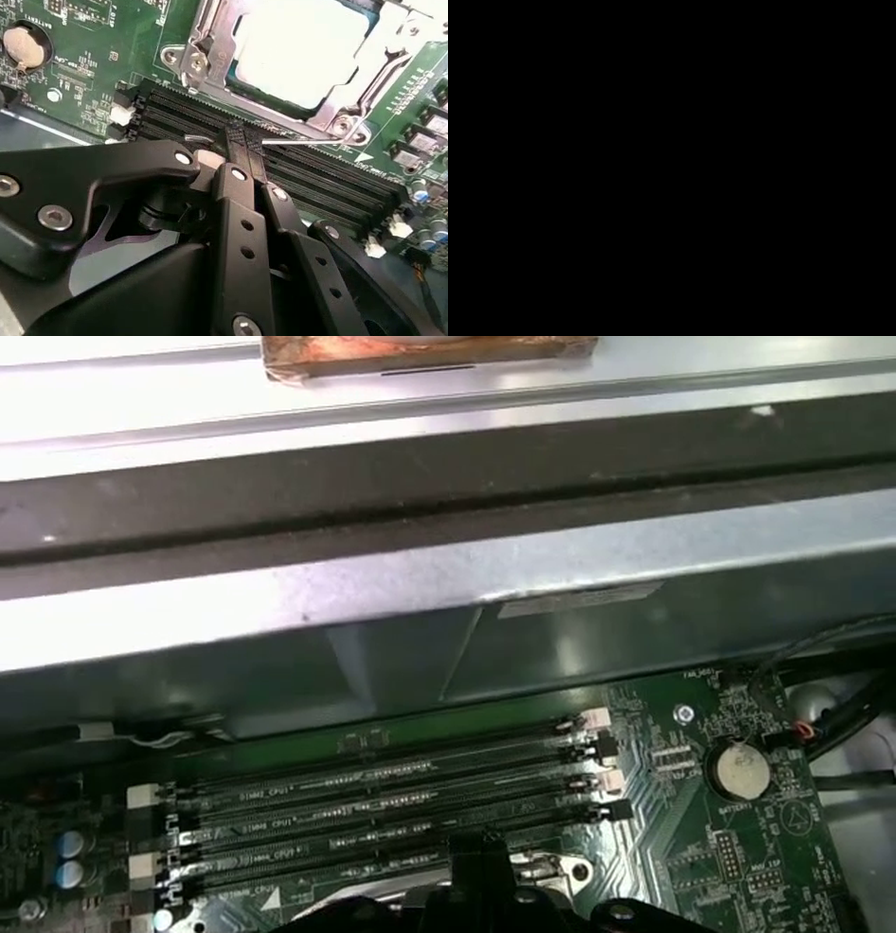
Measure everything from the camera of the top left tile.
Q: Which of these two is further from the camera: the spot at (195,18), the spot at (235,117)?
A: The spot at (235,117) is deeper.
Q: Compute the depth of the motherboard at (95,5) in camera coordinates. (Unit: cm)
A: It's 15.8 centimetres away.
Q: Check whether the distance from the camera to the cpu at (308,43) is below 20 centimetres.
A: Yes.
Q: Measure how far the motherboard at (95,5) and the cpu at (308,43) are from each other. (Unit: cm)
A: Somewhere around 9.0 centimetres.
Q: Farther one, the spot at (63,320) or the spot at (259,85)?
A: The spot at (259,85) lies farther out.
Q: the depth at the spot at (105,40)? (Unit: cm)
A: I'd estimate 16.7 centimetres.
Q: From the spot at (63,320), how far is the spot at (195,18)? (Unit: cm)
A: My estimate is 12.6 centimetres.
